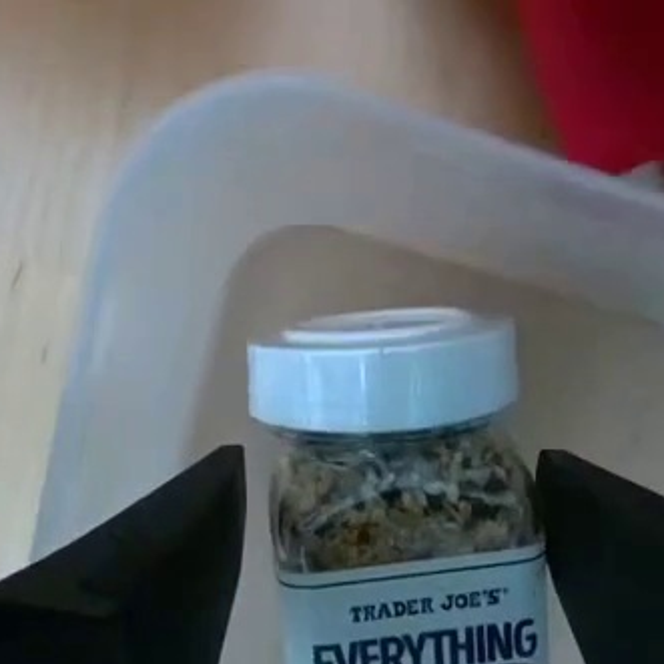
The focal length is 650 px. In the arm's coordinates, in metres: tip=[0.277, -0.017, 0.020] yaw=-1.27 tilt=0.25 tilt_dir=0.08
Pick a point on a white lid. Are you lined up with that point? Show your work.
White lid: at (382, 366)
Spot straight below the gripper: (377, 480)
Gap right in the image ~ -0.003 m
Gap up in the image ~ 0.022 m
Image right, in the arm's axes = (cos(yaw), sin(yaw)) = (cos(-1.27), sin(-1.27)) = (0.296, -0.955)
Image up, in the arm's axes = (-sin(yaw), cos(yaw)) = (0.955, 0.296)
Move = gap right * image right + gap up * image up = -0.003 * (0.296, -0.955) + 0.022 * (0.955, 0.296) = (0.020, 0.009) m
Target = tip + move = (0.277, -0.017) + (0.020, 0.009) = (0.297, -0.008) m
Distance to move = sqrt(0.020**2 + 0.009**2) = 0.022 m
Lined up (within 0.02 m)? 0.022 >= 0.02, so no
